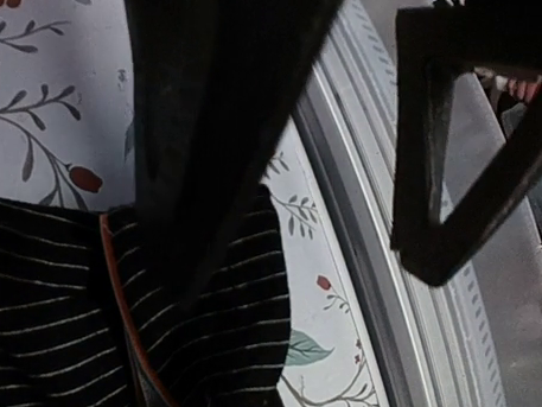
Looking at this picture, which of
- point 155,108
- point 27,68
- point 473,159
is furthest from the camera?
point 473,159

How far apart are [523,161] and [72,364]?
114mm

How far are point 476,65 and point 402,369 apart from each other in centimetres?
17.1

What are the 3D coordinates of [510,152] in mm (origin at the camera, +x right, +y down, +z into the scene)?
(55, -11, 81)

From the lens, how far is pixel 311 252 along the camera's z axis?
168 mm

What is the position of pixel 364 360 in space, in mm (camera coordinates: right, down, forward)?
(43, 70, 170)

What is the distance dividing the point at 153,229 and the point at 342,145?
0.174m

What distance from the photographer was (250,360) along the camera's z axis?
0.289ft

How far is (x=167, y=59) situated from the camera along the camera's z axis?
0.060 m

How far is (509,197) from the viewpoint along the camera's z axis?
80 millimetres

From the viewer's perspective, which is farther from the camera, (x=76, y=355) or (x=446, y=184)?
(x=446, y=184)

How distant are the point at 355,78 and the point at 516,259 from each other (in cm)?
32.3

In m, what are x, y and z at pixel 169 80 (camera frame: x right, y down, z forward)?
(-0.016, -0.019, 0.060)

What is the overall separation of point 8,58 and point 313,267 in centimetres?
13.9

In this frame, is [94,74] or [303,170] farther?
[303,170]

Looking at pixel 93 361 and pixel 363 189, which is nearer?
pixel 93 361

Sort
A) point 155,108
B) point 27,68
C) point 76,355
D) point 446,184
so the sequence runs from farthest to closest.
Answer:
point 446,184
point 27,68
point 76,355
point 155,108

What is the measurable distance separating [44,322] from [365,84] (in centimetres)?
24.1

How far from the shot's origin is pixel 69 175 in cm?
10.7

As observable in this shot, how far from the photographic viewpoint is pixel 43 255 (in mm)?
87

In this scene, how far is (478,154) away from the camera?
42.3 cm

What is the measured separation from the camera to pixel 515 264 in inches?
15.99

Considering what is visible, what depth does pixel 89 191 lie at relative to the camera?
0.362ft
